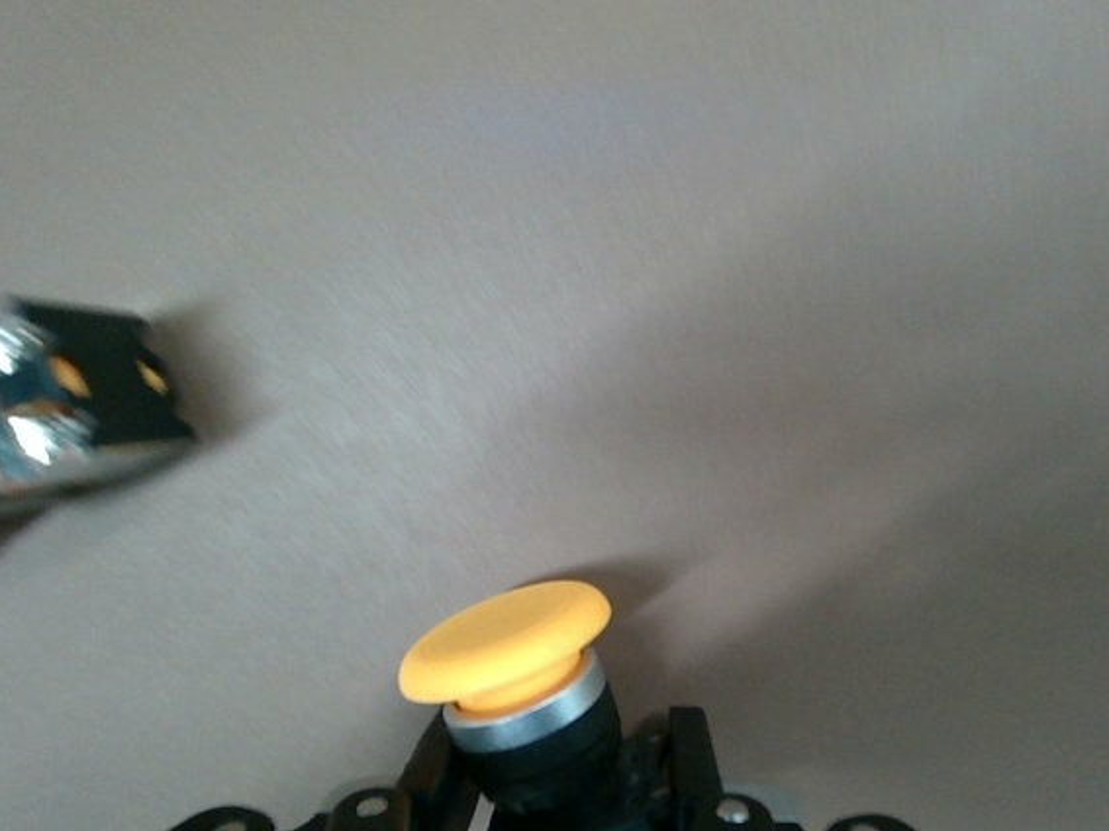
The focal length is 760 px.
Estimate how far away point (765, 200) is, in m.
0.15
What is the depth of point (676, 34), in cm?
14.9
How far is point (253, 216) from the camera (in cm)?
15.9
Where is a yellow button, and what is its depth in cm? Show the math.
Pixel: (508, 651)
Edges: (414, 699), (609, 602)
Size in the image = sqrt((609 - 414)**2 + (699 - 602)**2) = 218 px
Physical size ~ 3.9 cm
Depth = focal length * physical size / size in the image = 760 * 3.9 / 218 = 13.6 cm
